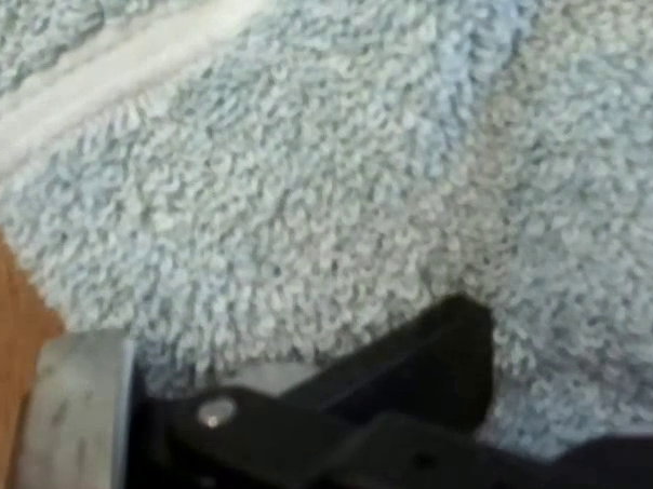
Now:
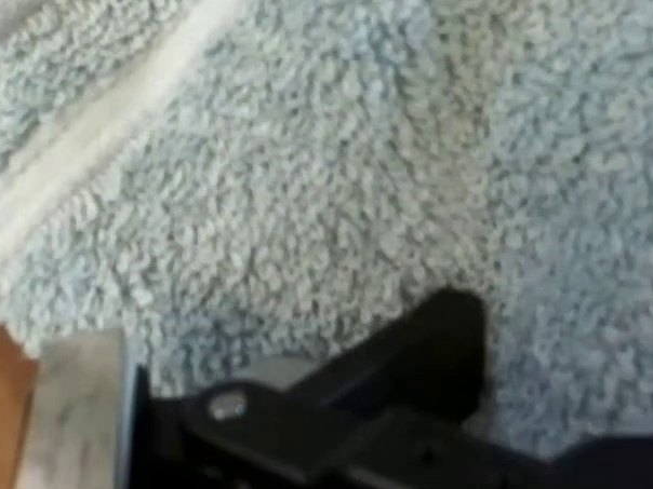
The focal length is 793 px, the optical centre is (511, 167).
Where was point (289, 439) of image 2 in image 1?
on the gripper
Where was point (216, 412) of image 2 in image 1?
on the gripper
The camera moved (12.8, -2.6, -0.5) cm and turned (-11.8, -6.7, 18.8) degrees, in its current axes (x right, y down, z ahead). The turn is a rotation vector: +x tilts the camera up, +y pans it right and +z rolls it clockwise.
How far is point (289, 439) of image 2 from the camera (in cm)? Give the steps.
Same point in image 1: it moves with the camera, so can't triangulate
Depth by eye ≈ 8.9 cm
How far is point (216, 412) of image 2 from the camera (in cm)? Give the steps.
Same point in image 1: it moves with the camera, so can't triangulate
Depth by eye ≈ 9.5 cm
